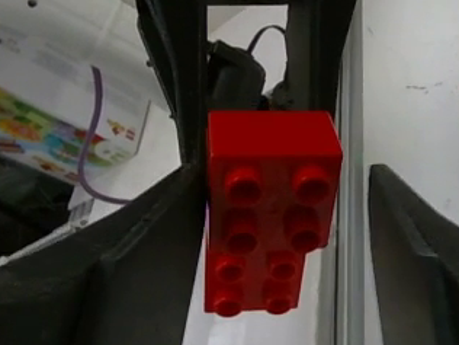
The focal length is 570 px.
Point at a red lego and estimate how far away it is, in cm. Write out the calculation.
Position in the image: (273, 162)
Endpoints: (209, 213), (331, 215)
Size in the image = √((331 − 209)² + (215 − 213)²) = 122 px
Physical size ≈ 3.0 cm
Depth = focal length × physical size / size in the image = 570 × 3.0 / 122 = 14.0 cm
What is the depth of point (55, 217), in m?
2.731
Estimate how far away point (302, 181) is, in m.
0.133
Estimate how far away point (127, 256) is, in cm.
8.5
